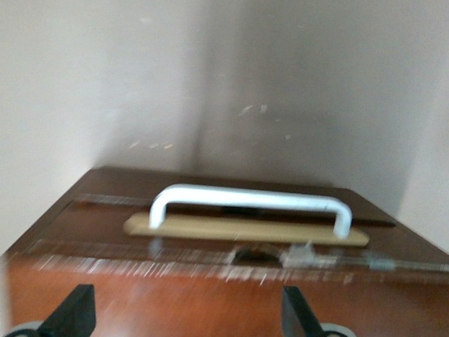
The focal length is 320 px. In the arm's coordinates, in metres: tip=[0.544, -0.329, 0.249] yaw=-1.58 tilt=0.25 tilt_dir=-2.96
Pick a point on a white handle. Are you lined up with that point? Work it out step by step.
White handle: at (175, 193)
Going straight down, the gripper lands at: (185, 216)
Error right in the picture ≈ -0.007 m
Error up in the picture ≈ 0.022 m
Picture right, in the arm's axes = (cos(yaw), sin(yaw)) = (cos(-1.58), sin(-1.58)) = (-0.009, -1.000)
Picture up, in the arm's axes = (-sin(yaw), cos(yaw)) = (1.000, -0.009)
Move = error right × picture right + error up × picture up = -0.007 × (-0.009, -1.000) + 0.022 × (1.000, -0.009) = (0.022, 0.007) m
Goal = tip + move = (0.544, -0.329) + (0.022, 0.007) = (0.566, -0.322) m
Length of the move = √(0.022² + 0.007²) = 0.023 m
Lined up (within 0.02 m)? 0.023 ≥ 0.02, so no
